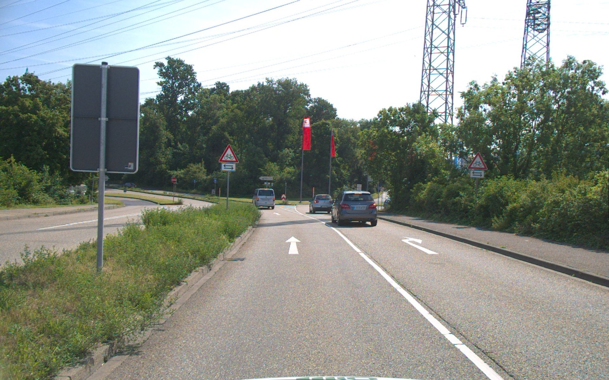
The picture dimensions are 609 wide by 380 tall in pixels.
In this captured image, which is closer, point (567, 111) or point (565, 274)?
point (565, 274)

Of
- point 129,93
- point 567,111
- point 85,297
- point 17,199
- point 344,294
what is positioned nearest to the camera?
point 85,297

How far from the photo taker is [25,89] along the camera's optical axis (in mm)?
41841

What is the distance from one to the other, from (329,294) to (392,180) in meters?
34.0

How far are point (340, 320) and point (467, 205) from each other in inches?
706

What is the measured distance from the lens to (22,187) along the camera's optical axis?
35131 mm

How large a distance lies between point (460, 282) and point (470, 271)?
1.45 meters

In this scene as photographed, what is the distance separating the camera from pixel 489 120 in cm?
2687

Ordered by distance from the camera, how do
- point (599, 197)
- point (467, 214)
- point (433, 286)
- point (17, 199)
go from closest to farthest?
point (433, 286)
point (599, 197)
point (467, 214)
point (17, 199)

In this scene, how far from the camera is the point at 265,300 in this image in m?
7.82

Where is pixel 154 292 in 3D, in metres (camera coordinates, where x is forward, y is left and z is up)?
(6.99, 2.11, -1.37)

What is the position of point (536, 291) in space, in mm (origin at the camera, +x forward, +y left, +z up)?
(8855, -3922, -1730)

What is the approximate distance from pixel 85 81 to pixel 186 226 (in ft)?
28.7

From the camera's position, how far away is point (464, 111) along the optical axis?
30.7m

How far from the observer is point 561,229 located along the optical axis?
50.2 feet

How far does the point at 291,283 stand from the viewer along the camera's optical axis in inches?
360

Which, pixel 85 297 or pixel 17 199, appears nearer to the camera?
pixel 85 297

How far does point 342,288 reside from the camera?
28.3 feet

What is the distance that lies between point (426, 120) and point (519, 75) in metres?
13.2

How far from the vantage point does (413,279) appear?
30.8 feet

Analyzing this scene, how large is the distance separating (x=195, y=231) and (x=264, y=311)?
25.8ft

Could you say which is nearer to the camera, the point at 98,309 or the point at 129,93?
the point at 98,309

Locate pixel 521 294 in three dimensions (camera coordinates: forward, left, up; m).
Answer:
(8.07, -3.33, -1.61)
